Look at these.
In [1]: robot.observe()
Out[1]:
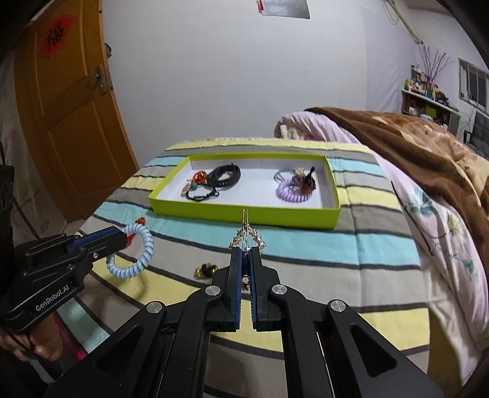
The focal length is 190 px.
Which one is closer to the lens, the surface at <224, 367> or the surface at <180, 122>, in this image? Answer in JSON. {"answer": "surface at <224, 367>"}
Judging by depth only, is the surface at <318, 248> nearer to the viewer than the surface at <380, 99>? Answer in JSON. {"answer": true}
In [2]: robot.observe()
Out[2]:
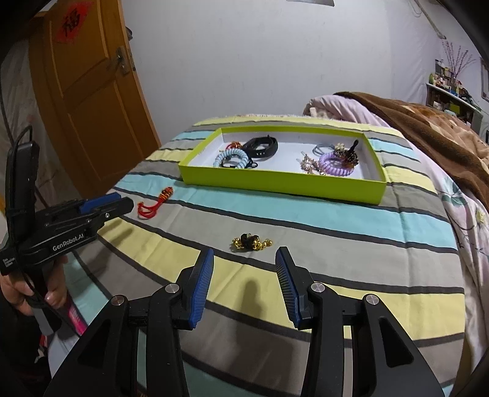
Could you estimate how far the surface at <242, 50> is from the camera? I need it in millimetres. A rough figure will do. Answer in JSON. {"answer_mm": 929}
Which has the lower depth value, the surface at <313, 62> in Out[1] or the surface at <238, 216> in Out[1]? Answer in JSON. {"answer": "surface at <238, 216> in Out[1]"}
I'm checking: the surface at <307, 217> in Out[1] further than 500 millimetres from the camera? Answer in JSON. {"answer": false}
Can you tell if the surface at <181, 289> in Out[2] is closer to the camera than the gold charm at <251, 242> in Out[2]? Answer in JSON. {"answer": true}
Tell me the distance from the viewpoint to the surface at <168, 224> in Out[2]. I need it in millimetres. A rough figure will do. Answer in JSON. {"answer_mm": 220}
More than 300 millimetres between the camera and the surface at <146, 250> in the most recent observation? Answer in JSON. {"answer": false}
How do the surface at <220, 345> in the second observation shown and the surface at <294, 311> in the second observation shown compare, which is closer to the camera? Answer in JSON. {"answer": "surface at <294, 311> in the second observation shown"}
